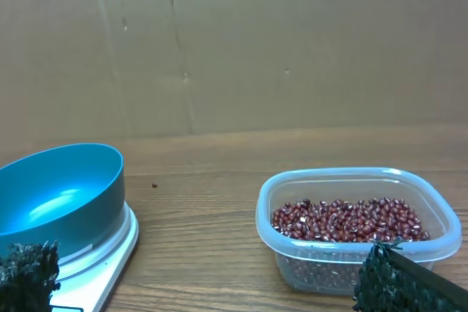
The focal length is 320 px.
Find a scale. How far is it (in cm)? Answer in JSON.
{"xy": [91, 268], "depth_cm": 31.1}
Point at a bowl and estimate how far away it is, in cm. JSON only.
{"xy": [50, 199], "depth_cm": 39.6}
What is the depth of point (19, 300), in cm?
7.9
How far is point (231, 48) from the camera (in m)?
0.57
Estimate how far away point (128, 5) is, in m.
0.56
